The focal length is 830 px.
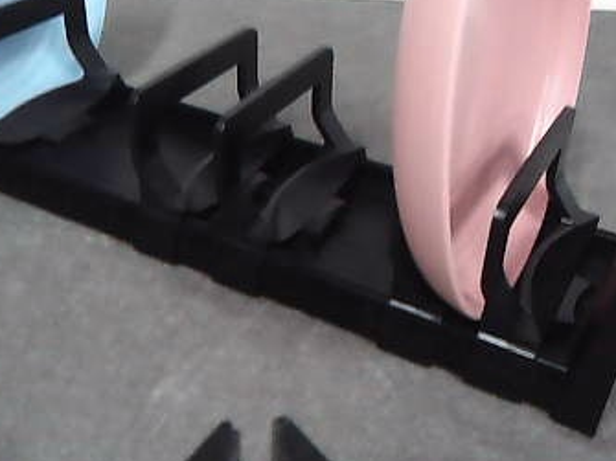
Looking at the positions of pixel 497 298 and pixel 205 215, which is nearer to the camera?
pixel 497 298

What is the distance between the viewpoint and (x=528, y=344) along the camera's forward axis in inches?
12.67

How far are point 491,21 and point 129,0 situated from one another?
397mm

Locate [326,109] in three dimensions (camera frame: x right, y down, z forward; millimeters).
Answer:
(9, -62, 430)

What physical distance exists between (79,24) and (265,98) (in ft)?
0.557

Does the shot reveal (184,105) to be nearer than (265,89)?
No

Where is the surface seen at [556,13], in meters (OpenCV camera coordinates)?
(0.115, -0.101, 0.400)

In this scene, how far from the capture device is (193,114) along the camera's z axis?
471mm

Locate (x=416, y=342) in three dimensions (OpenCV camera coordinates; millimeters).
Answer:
(43, 45, 336)

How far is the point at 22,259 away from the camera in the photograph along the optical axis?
1.231ft

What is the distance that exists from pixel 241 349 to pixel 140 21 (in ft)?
1.249

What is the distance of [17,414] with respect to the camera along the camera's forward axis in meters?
0.297

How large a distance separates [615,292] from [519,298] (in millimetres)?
49

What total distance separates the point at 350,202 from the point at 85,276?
0.455ft

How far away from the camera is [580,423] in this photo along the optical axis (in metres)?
0.315

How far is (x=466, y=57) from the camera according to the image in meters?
0.337

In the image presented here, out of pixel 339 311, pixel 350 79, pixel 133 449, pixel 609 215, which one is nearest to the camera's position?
pixel 133 449

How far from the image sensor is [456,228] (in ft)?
1.143

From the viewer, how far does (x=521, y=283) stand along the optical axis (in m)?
0.346

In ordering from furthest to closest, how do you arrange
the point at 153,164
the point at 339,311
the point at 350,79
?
the point at 350,79 > the point at 153,164 > the point at 339,311

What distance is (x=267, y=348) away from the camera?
0.339m

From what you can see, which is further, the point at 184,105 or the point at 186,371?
the point at 184,105

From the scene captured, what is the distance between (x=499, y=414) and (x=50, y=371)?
173 mm
